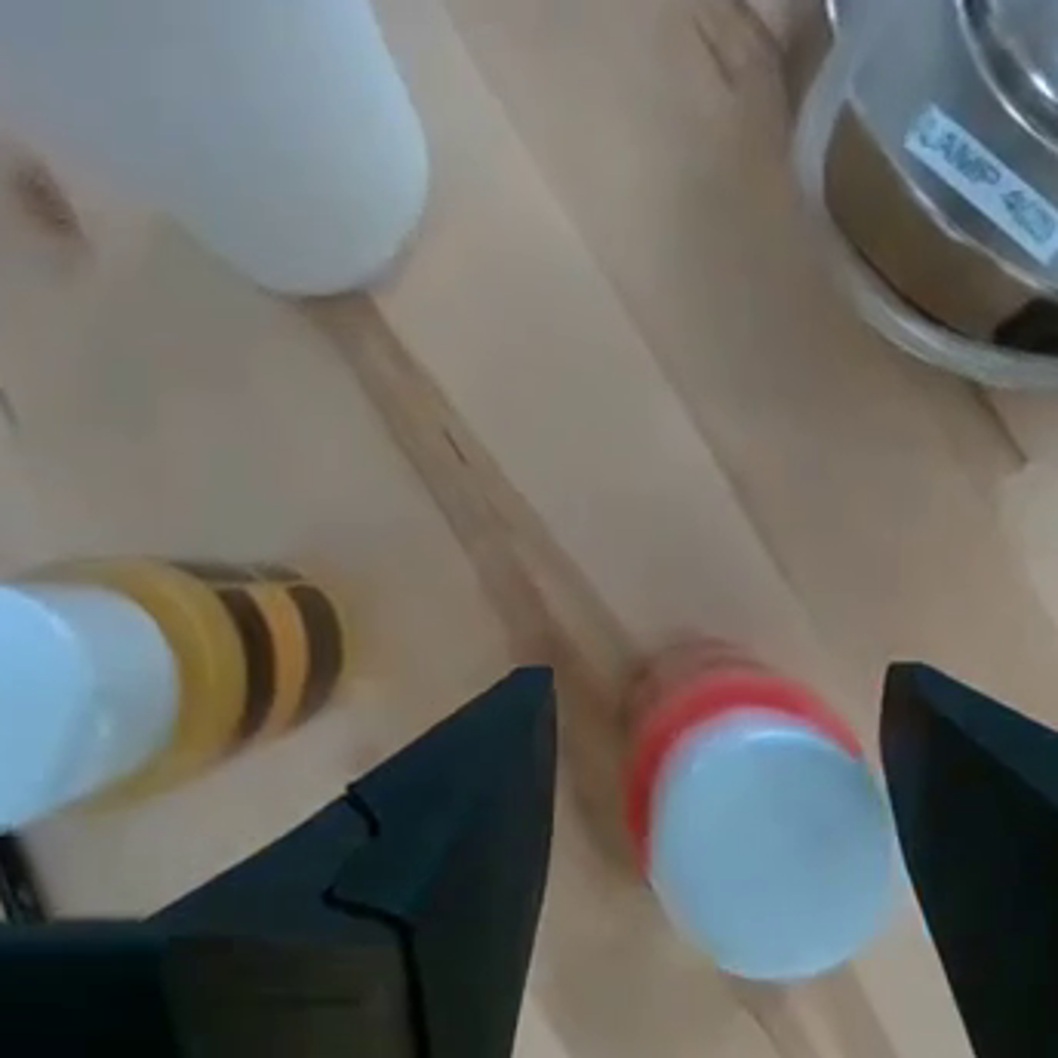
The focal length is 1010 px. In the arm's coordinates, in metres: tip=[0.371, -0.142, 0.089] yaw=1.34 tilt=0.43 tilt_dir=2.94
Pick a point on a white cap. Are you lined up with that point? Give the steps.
White cap: pixel (751, 831)
Spot straight below the gripper: (743, 716)
Gap right in the image ≈ 0.001 m
Gap up in the image ≈ -0.012 m
Image right, in the arm's axes = (cos(yaw), sin(yaw)) = (cos(1.34), sin(1.34)) = (0.229, 0.973)
Image up, in the arm's axes = (-sin(yaw), cos(yaw)) = (-0.973, 0.229)
Move = gap right × image right + gap up × image up = 0.001 × (0.229, 0.973) + (-0.012) × (-0.973, 0.229) = (0.012, -0.002) m
Target = tip + move = (0.371, -0.142) + (0.012, -0.002) = (0.383, -0.144) m
Length of the move = √(0.012² + (-0.002)²) = 0.012 m
Lined up (within 0.02 m)? 0.012 < 0.02, so yes
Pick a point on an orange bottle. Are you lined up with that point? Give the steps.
Orange bottle: pixel (10, 705)
Spot straight below the gripper: (743, 716)
Gap right in the image ≈ -0.078 m
Gap up in the image ≈ 0.001 m
Image right, in the arm's axes = (cos(yaw), sin(yaw)) = (cos(1.34), sin(1.34)) = (0.229, 0.973)
Image up, in the arm's axes = (-sin(yaw), cos(yaw)) = (-0.973, 0.229)
Move = gap right × image right + gap up × image up = -0.078 × (0.229, 0.973) + 0.001 × (-0.973, 0.229) = (-0.019, -0.076) m
Target = tip + move = (0.371, -0.142) + (-0.019, -0.076) = (0.352, -0.218) m
Length of the move = √((-0.019)² + (-0.076)²) = 0.078 m
Lined up (within 0.02 m)? 0.078 ≥ 0.02, so no
